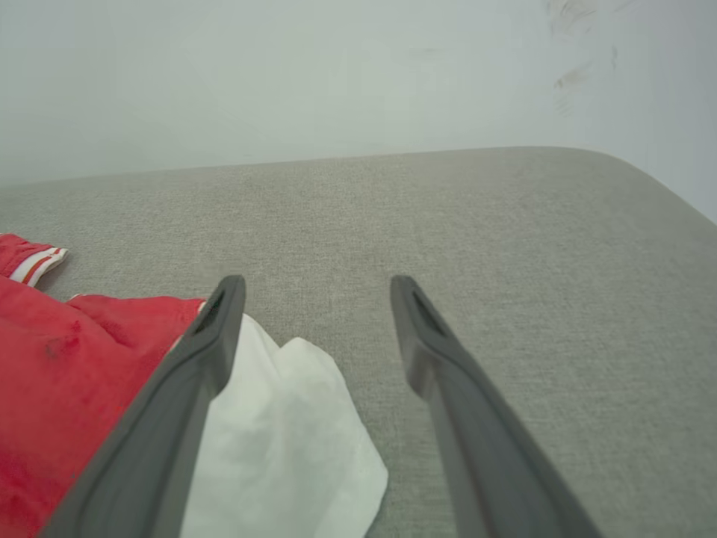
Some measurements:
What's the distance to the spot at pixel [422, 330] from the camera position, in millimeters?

approx. 86 mm

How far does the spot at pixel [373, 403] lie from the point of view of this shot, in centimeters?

approx. 18.0 cm

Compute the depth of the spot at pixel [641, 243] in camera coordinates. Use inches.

approx. 11.1 in

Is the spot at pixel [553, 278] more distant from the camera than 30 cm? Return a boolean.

false

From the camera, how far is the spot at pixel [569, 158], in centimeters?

approx. 40.5 cm

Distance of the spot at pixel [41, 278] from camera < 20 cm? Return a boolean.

false

